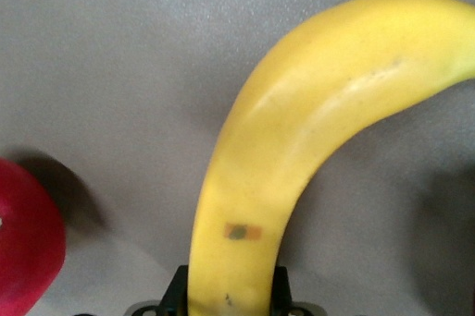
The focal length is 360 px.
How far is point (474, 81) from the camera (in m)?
0.125
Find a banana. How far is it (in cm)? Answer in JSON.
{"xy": [385, 49], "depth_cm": 9.5}
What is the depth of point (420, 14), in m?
0.095
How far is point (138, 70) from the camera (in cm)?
14.7
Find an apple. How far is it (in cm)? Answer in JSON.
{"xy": [8, 224], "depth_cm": 13.0}
